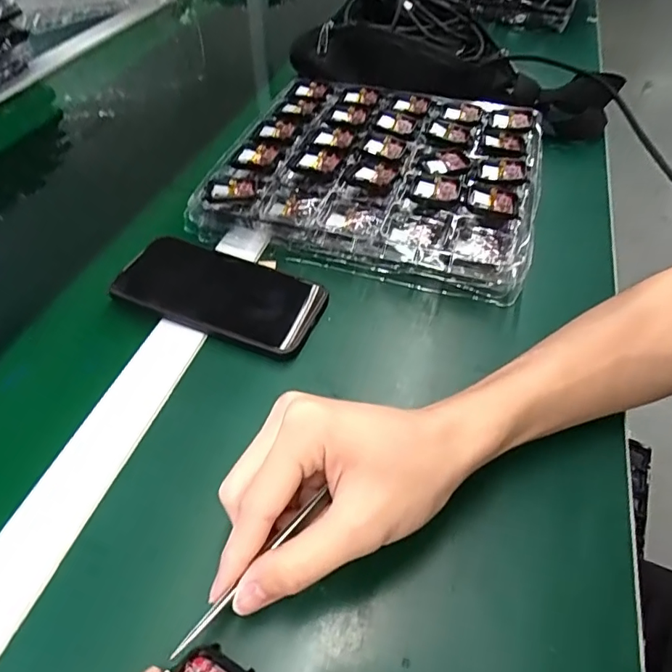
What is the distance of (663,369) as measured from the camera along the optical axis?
0.31 m

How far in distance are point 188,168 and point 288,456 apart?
93.6cm

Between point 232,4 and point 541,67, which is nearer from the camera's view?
point 541,67

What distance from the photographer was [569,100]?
0.57 meters

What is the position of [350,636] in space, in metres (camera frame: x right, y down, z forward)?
(0.007, 0.151, 0.253)

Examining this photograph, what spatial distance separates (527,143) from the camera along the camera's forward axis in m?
0.49

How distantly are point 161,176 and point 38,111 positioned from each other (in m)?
0.25

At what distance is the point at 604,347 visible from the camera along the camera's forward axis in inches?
12.24

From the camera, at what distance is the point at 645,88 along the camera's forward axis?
6.620 feet

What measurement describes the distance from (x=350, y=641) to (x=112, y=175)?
2.817ft

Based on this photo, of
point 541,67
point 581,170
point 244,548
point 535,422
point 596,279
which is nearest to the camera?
point 244,548

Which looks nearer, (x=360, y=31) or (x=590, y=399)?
(x=590, y=399)

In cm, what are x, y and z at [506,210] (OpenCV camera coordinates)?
(14.3, -10.5, 42.1)

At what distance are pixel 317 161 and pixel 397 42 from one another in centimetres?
21.8

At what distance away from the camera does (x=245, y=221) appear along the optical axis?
0.44 meters

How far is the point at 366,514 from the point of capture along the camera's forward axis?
23.0 cm

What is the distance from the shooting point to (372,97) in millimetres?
548

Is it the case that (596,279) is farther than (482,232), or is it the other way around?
(596,279)

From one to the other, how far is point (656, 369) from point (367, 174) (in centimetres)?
27.3

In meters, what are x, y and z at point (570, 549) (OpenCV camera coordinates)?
(0.137, 0.125, 0.296)

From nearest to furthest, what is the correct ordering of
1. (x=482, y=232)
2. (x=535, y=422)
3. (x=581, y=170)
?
(x=535, y=422) → (x=482, y=232) → (x=581, y=170)

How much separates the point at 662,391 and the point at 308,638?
0.26 metres

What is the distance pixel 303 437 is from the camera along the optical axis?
0.23 meters
